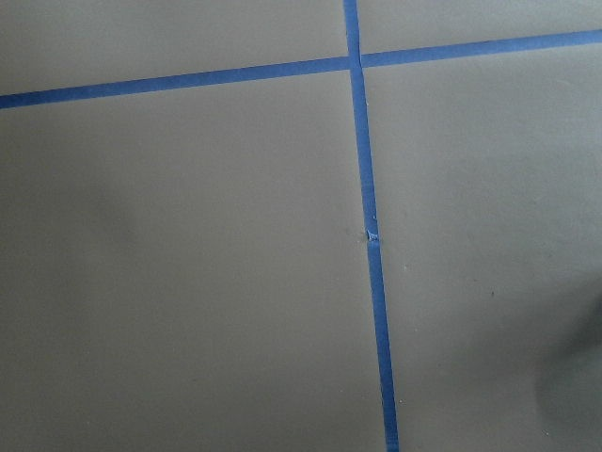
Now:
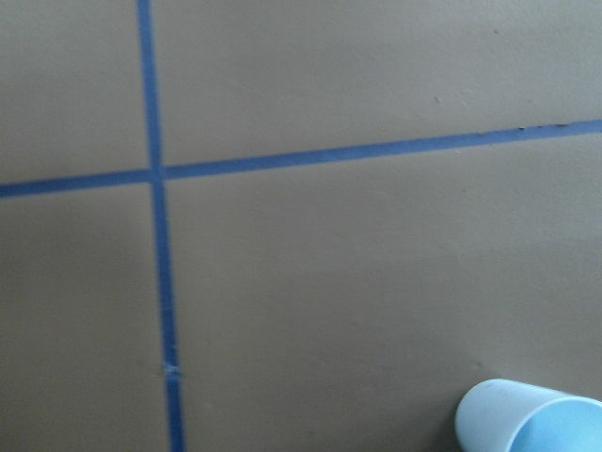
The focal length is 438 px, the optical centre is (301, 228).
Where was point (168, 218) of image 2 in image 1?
[367, 104]
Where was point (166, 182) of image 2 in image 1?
[363, 69]
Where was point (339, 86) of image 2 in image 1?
out of view
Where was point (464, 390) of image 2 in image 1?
out of view
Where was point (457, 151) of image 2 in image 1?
out of view
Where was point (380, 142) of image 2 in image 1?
[564, 30]
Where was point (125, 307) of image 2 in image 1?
[331, 183]
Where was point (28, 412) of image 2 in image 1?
[253, 271]
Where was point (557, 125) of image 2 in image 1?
out of view
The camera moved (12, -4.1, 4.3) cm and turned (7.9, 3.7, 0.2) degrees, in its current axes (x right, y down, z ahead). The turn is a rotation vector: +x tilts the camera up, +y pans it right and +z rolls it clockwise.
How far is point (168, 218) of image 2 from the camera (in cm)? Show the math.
In image 1: (367, 104)
Lens distortion: small
Without the rotation = (367, 104) rotated by (-7.9, -3.7, -0.2) degrees = (336, 168)
Shift in x = 336 − 168 = 168 px
Pixels from centre = 336 − 301 = 35 px
Depth = (focal length × move right − pixels from centre × move ahead) ÷ shift = (438 × 12 − 35 × 4.3) ÷ 168 = (5256 − 150.5) ÷ 168 = 5105.5 ÷ 168 = 30.4 cm
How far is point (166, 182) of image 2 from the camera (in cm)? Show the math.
In image 1: (363, 69)
Lens distortion: small
Without the rotation = (363, 69) rotated by (-7.9, -3.7, -0.2) degrees = (332, 135)
Shift in x = 332 − 166 = 166 px
Pixels from centre = 332 − 301 = 31 px
Depth = (focal length × move right − pixels from centre × move ahead) ÷ shift = (438 × 12 − 31 × 4.3) ÷ 166 = (5256 − 133.3) ÷ 166 = 5122.7 ÷ 166 = 30.9 cm
